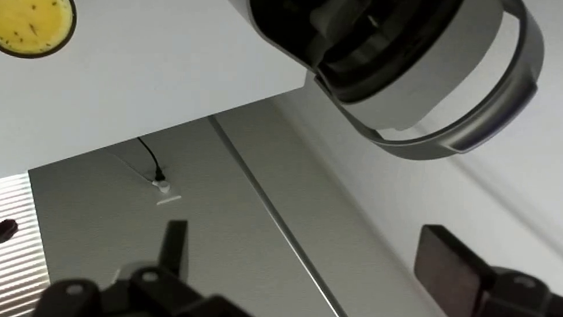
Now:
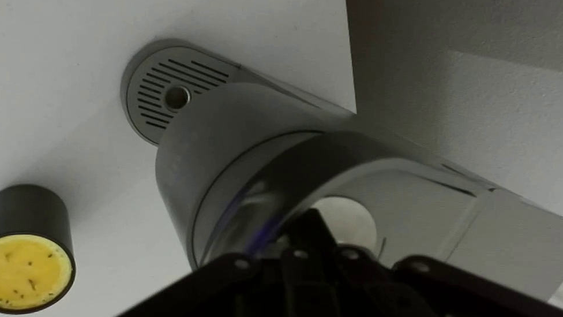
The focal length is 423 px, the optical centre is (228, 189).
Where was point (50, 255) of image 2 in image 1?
[54, 3]
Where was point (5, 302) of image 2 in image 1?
[5, 42]
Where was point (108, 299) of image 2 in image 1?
[77, 80]
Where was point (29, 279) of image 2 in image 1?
[30, 24]
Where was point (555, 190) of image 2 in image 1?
hidden
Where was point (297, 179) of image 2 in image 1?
out of view
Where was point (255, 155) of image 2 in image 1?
out of view
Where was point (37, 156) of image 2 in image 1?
out of view
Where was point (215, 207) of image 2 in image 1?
out of view
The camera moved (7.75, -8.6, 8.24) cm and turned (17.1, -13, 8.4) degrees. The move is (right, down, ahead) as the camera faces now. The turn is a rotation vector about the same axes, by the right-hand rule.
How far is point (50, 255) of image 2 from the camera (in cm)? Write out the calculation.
In image 1: (54, 3)
Lens distortion: small
Without the rotation = (54, 3) rotated by (-17.1, 13, -8.4) degrees = (153, 163)
Disparity in x = 153 − 50 = 103 px
Pixels from centre = 153 − 228 = -75 px
Depth = (focal length × move right − pixels from centre × move ahead) ÷ disparity = (423 × 7.75 − (-75) × 8.24) ÷ 103 = (3278.25 − (-618)) ÷ 103 = 3896.25 ÷ 103 = 37.8 cm
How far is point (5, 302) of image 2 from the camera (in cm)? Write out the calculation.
In image 1: (5, 42)
Lens distortion: small
Without the rotation = (5, 42) rotated by (-17.1, 13, -8.4) degrees = (116, 203)
Disparity in x = 116 − 5 = 111 px
Pixels from centre = 116 − 228 = -112 px
Depth = (focal length × move right − pixels from centre × move ahead) ÷ disparity = (423 × 7.75 − (-112) × 8.24) ÷ 111 = (3278.25 − (-922.88)) ÷ 111 = 4201.13 ÷ 111 = 37.8 cm
